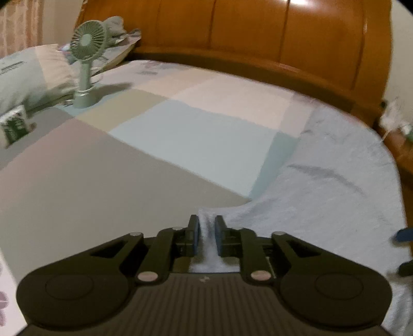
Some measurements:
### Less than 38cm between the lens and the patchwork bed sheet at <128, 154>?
Yes.

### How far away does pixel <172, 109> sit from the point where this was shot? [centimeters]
Around 34.9cm.

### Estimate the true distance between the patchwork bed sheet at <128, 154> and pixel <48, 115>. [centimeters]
Around 29.4cm.

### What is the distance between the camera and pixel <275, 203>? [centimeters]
Around 17.4cm.

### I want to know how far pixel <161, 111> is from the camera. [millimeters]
Around 343mm.

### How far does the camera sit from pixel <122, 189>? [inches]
Around 7.9in.

